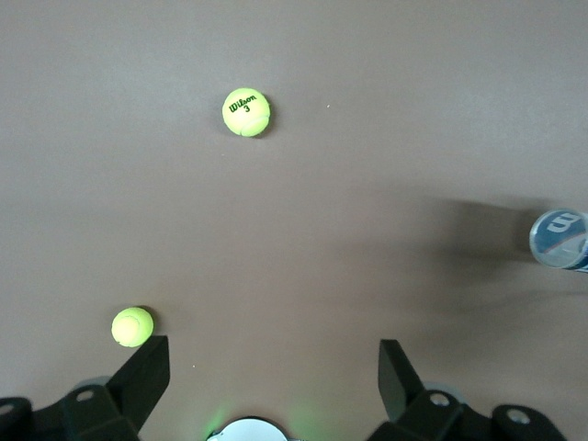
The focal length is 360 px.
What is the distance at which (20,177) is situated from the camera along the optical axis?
0.60 meters

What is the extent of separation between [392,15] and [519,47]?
0.19 metres

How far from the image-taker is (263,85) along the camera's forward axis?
1.788 feet

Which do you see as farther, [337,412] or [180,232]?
[337,412]

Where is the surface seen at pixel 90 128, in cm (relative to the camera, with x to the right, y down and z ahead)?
(-33.5, -15.7, 57.4)

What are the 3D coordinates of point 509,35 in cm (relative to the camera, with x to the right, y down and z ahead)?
(30.8, -27.4, 51.1)

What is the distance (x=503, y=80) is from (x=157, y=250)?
0.62m

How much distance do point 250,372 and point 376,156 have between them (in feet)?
1.50

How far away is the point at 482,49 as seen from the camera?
51.8 cm

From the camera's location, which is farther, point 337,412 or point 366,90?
point 337,412

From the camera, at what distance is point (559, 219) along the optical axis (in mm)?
491

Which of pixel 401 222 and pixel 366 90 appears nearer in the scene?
pixel 366 90

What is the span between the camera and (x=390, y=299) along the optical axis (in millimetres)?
622

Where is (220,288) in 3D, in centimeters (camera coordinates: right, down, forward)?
(-13.7, 11.5, 63.3)

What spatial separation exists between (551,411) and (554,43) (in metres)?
0.64

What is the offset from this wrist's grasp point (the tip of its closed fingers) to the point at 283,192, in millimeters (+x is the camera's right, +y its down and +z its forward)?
(-12, -115, 421)

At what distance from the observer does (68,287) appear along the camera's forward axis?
2.127 ft

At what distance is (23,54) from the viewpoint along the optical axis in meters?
0.55

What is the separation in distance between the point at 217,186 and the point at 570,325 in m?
0.66

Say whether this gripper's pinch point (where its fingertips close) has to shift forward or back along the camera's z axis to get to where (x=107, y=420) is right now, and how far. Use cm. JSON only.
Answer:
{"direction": "back", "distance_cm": 7.6}

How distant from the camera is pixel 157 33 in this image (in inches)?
21.00

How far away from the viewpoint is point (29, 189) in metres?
0.60

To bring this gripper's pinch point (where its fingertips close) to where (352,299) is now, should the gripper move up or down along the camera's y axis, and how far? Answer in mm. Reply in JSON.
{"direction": "down", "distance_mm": 70}

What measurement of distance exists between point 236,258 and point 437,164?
14.40 inches

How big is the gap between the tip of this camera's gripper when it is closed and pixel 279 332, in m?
0.50
